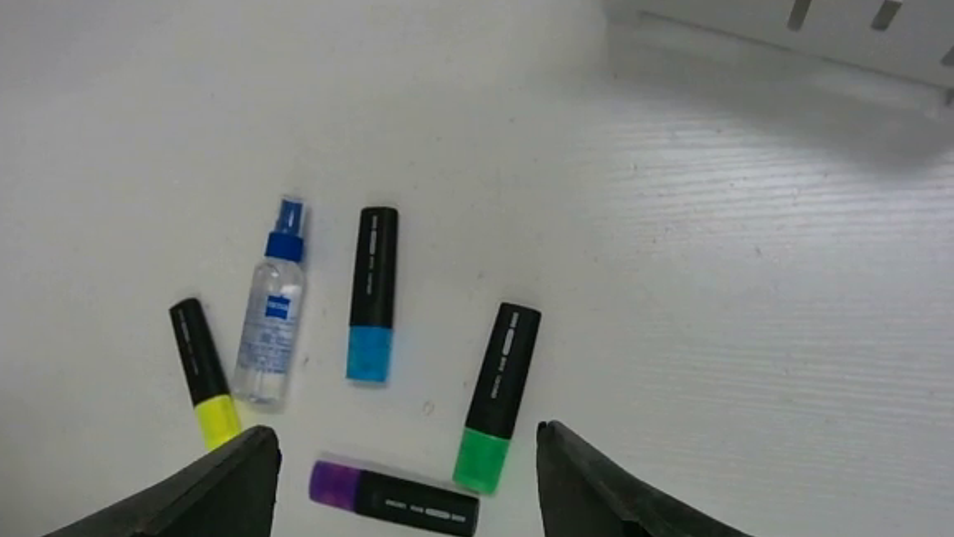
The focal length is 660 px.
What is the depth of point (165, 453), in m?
0.459
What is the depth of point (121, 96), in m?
0.481
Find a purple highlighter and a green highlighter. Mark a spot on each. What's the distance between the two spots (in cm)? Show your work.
Purple highlighter: pixel (393, 501), depth ≈ 37.9 cm
Green highlighter: pixel (497, 397), depth ≈ 35.6 cm
Difference across the image ≈ 8.5 cm
Depth difference = 37.9 - 35.6 = 2.3 cm
Total distance = sqrt(difference across the image^2 + depth difference^2) = sqrt(8.5^2 + 2.3^2) = 8.8 cm
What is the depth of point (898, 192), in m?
0.302
